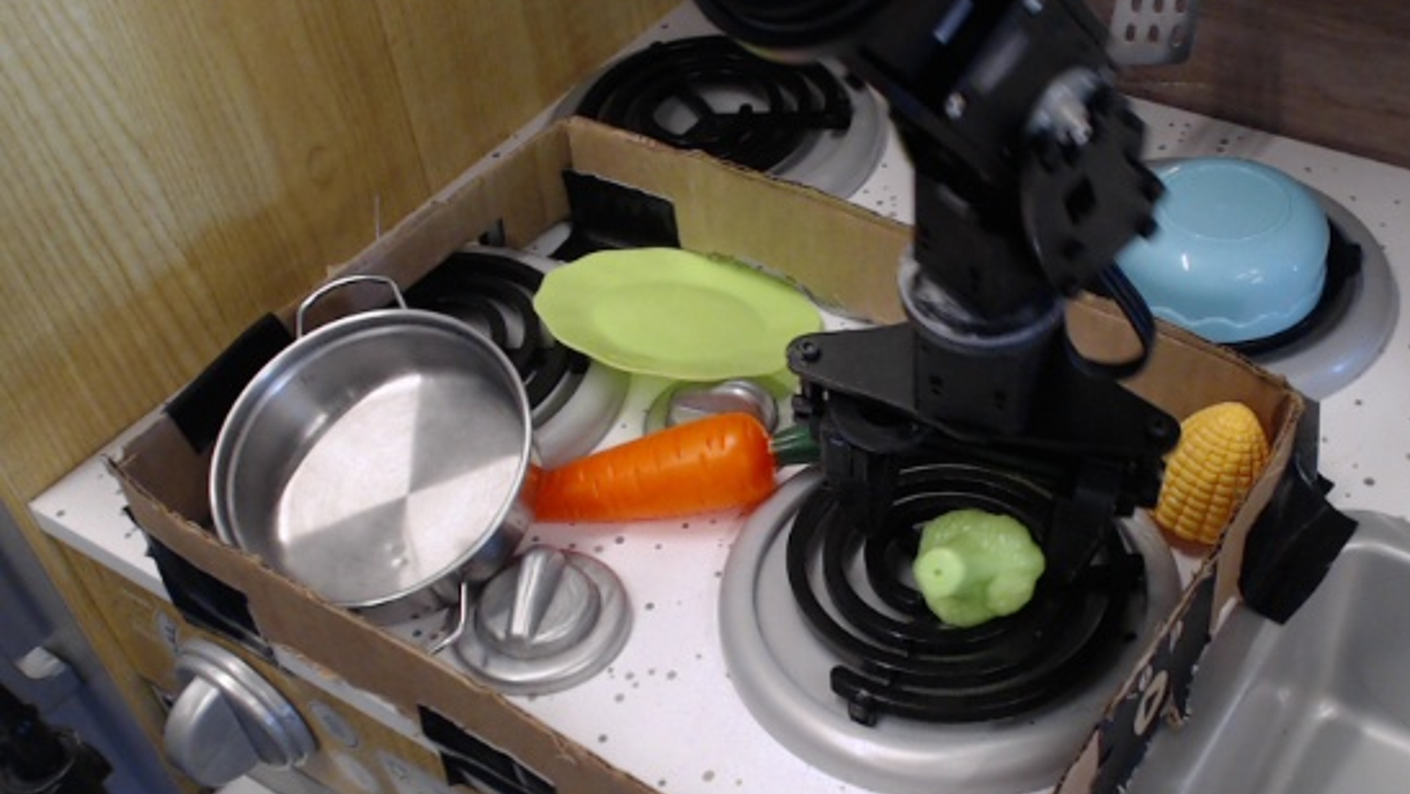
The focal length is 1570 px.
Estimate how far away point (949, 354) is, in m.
0.37
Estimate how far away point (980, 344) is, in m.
0.35
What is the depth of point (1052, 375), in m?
0.40
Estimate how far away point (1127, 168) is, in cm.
32.5
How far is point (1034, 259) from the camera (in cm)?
32.8
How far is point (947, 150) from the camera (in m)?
0.34
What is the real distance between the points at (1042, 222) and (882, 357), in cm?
9.7
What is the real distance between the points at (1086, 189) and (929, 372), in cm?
7.3
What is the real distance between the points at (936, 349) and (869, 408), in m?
0.05
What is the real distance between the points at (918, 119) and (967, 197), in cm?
2.2
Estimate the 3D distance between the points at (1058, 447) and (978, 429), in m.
0.03
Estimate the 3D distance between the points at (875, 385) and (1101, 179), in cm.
9.9
